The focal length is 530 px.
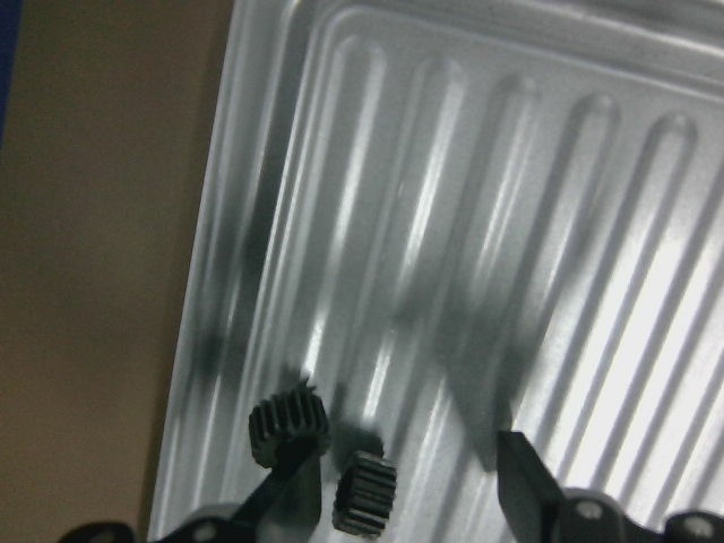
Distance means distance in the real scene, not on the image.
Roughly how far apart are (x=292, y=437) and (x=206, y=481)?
0.04m

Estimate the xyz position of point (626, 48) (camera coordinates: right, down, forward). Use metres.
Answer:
(0.062, -0.053, 0.125)

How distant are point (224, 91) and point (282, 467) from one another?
0.10 metres

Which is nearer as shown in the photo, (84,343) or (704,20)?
(704,20)

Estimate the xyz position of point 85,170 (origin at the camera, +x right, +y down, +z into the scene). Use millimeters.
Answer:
(-76, -27, 142)

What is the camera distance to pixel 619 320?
140 mm

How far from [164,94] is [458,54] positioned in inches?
2.98

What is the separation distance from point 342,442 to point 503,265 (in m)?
0.07

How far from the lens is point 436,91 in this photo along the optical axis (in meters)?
0.13

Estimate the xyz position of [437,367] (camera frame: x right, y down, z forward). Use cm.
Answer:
(2.0, 2.7, 14.7)

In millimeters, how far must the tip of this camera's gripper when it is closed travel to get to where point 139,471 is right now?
82

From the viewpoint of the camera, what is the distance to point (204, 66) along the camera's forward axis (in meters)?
0.13

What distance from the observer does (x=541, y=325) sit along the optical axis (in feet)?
0.47

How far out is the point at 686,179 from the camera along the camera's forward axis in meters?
0.13

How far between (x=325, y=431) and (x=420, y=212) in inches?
2.55

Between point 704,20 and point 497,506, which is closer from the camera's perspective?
point 704,20

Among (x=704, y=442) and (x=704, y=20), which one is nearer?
(x=704, y=20)

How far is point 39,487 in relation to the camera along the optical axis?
0.17 meters

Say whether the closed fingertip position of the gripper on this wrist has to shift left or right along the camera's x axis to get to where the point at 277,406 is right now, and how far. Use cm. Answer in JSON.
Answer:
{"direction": "left", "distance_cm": 3.5}

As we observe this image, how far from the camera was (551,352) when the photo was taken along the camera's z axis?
0.14 metres

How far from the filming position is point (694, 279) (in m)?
0.14

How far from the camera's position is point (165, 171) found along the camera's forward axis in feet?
0.46

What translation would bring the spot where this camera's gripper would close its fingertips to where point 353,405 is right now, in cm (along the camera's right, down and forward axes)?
(-1.5, -1.9, -0.8)

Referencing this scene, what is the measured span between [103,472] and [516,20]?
6.86 inches
